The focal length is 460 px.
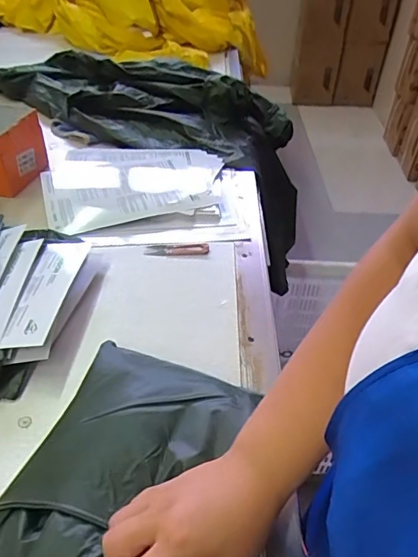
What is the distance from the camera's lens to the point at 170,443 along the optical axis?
40.3cm

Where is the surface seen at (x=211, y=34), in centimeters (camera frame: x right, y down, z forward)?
(0.9, -101.9, 199.2)

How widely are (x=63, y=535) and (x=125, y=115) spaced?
3.270 ft

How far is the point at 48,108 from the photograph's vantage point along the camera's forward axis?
1146 millimetres

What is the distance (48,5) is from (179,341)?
5.546 feet

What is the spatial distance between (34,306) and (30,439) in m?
0.168

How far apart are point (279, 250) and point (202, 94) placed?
48.0cm

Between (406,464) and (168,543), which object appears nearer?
(406,464)

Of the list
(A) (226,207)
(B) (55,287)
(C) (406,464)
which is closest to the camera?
(C) (406,464)

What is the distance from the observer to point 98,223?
0.794m

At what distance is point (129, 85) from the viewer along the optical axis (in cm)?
123.2

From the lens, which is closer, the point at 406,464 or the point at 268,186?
the point at 406,464

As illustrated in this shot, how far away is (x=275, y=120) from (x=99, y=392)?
108.0 cm

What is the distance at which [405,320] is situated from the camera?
208 mm

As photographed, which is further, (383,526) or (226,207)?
(226,207)

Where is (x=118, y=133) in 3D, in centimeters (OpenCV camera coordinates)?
(-20.8, -33.1, 106.9)

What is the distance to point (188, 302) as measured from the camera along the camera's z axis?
668mm

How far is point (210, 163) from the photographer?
1.095 metres

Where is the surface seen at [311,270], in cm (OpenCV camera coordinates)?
(33.7, -2.6, 154.8)

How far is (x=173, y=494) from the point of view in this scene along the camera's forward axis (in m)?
0.323

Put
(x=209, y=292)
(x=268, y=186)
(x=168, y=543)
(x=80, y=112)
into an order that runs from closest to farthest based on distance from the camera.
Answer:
(x=168, y=543) → (x=209, y=292) → (x=80, y=112) → (x=268, y=186)

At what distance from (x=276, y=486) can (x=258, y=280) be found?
1.409 feet

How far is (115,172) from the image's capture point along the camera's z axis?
1.152m
